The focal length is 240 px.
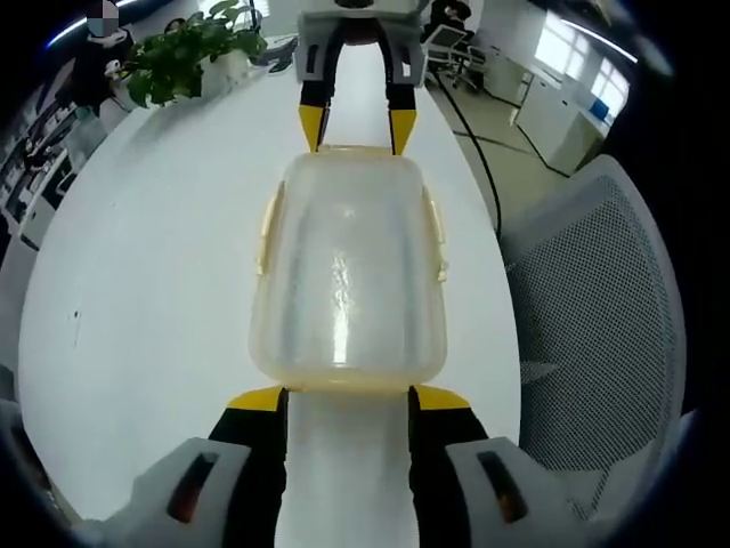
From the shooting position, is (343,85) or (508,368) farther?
(343,85)

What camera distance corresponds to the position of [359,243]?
179 millimetres

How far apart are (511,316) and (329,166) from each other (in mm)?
223

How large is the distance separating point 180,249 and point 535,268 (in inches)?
16.15

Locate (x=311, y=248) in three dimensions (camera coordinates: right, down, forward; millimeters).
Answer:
(-34, -20, 175)

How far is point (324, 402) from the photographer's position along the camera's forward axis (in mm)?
170

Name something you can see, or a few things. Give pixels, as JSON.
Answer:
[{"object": "clear container", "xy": [348, 274]}, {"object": "white tabletop", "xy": [149, 287]}]

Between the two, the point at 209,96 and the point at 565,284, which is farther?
the point at 209,96

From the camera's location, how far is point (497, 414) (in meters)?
0.163

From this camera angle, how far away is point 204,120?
0.357m

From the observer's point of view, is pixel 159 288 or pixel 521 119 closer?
pixel 159 288

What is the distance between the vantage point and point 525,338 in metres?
0.230

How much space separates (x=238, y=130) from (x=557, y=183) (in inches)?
92.81

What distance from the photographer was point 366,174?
194 mm

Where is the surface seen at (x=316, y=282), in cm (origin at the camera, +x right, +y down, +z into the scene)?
(-3.0, 0.5, 16.8)

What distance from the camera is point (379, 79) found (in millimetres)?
431

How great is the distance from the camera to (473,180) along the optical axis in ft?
0.934
